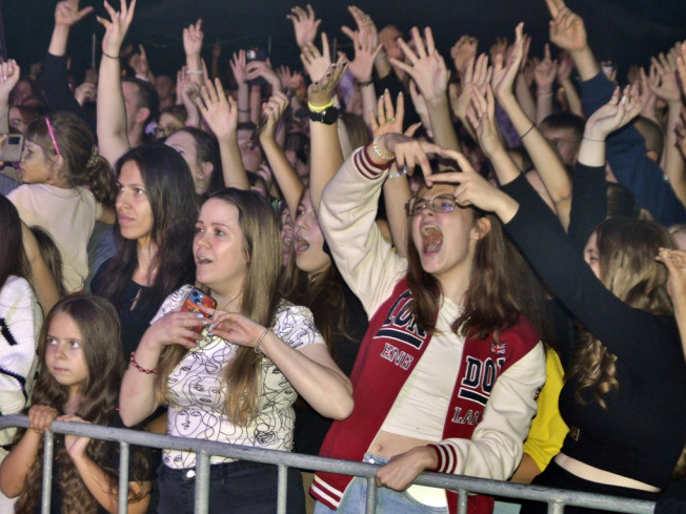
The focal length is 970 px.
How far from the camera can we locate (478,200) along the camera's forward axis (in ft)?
8.81

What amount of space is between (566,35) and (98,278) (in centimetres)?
205

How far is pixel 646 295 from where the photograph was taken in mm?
2810

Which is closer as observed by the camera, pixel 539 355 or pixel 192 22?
pixel 539 355

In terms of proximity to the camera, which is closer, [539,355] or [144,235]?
[539,355]

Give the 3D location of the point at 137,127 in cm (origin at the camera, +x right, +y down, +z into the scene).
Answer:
(-101, -64, 472)

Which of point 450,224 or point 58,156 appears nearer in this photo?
point 450,224

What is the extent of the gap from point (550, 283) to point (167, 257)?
60.9 inches

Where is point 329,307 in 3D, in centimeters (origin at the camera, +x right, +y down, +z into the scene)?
(-4, 17, 327)

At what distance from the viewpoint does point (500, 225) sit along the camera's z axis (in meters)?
2.89

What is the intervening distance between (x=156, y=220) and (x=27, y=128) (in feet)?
2.86

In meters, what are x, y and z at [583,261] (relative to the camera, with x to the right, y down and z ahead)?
(0.64, 0.01, 2.64)

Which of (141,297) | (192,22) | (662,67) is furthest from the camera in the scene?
(192,22)

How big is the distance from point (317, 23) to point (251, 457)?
236 cm

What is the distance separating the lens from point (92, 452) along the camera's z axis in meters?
3.13

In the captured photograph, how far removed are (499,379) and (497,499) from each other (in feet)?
1.42

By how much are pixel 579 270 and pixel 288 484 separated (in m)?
1.05

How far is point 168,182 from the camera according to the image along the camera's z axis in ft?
12.2

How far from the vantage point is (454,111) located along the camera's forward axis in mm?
4511

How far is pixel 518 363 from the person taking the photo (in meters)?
2.71

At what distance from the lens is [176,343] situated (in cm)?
270

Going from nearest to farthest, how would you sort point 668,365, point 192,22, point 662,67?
point 668,365 < point 662,67 < point 192,22

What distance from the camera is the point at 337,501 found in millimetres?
2675
